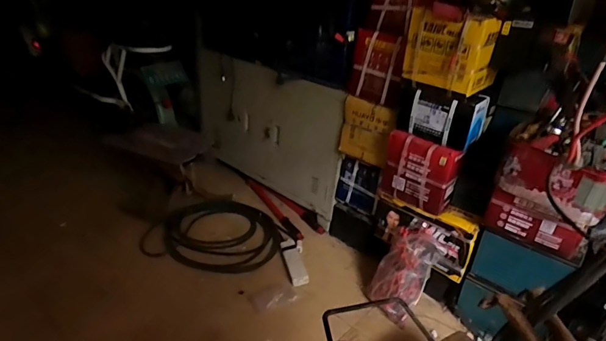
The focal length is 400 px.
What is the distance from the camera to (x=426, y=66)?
1.079 metres

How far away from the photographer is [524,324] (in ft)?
1.051

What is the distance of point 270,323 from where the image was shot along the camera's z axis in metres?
1.126

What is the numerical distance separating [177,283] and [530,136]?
1.043 m

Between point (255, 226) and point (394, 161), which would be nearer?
point (394, 161)

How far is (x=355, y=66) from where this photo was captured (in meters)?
1.305

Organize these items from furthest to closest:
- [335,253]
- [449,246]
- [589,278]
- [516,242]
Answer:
[335,253] → [449,246] → [516,242] → [589,278]

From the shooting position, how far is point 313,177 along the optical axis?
1.589 metres

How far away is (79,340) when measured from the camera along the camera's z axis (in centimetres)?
104.3

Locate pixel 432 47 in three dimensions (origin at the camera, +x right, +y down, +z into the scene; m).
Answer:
(0.339, -0.321, 1.053)

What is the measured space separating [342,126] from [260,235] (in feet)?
1.664

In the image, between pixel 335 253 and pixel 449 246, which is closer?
pixel 449 246

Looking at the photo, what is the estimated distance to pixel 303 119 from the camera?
1546mm

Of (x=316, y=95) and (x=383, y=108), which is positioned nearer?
(x=383, y=108)

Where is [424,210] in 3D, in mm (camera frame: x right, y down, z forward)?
(355, 117, 1182)

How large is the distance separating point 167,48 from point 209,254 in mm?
1064

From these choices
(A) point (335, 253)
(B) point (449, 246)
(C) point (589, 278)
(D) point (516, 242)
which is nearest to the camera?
(C) point (589, 278)

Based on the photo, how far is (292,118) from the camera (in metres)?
1.572

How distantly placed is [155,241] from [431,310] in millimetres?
959

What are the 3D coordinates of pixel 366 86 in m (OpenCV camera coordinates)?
(0.203, -0.268, 1.285)

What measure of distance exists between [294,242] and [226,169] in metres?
0.661

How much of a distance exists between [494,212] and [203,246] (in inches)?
37.23

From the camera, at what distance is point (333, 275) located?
1.310m
